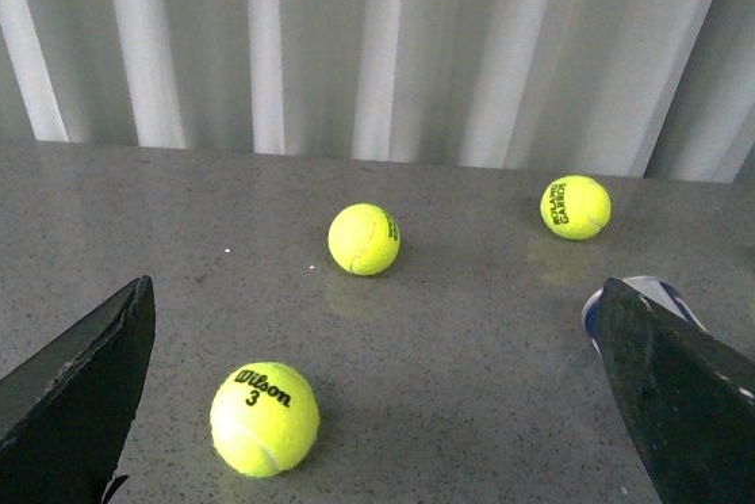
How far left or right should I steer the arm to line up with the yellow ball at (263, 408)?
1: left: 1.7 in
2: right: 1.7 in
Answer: 1
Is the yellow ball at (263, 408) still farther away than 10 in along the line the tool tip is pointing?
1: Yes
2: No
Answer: 2
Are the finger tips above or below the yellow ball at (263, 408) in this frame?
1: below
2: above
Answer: 2
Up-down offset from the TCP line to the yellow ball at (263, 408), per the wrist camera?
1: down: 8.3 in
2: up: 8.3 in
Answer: 1
